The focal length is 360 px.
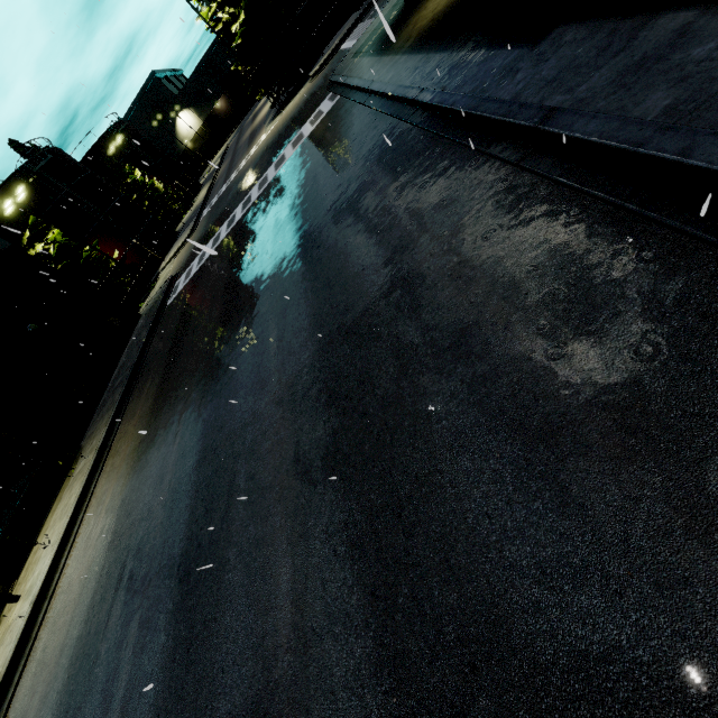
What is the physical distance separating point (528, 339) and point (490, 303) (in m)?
0.75

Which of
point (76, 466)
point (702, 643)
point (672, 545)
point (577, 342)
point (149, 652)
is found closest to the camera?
point (702, 643)

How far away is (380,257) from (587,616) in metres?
5.55

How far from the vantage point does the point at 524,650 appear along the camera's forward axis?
96.7 inches

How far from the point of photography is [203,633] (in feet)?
15.7

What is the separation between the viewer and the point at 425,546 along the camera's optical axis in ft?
10.8

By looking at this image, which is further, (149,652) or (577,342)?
(149,652)

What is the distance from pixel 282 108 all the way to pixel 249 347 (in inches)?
1159

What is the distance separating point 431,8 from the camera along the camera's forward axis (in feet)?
38.7

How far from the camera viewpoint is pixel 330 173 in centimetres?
1137

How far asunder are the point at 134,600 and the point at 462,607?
21.5ft

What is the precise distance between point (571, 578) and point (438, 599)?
3.54 ft

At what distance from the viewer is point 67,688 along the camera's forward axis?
6.57m

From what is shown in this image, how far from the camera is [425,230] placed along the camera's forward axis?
591 centimetres

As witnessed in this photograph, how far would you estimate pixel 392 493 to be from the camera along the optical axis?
3.83 metres

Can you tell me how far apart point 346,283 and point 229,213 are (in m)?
18.6

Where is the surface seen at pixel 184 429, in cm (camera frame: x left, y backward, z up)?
(439, -903, -176)

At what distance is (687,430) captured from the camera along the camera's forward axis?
96.0 inches

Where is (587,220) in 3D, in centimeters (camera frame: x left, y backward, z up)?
(-244, -383, 148)

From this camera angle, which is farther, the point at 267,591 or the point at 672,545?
the point at 267,591

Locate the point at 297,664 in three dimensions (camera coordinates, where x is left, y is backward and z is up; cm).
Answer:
(61, -359, -306)

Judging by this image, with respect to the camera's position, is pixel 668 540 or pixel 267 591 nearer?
pixel 668 540

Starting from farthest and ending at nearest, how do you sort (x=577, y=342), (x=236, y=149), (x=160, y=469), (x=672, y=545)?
(x=236, y=149)
(x=160, y=469)
(x=577, y=342)
(x=672, y=545)
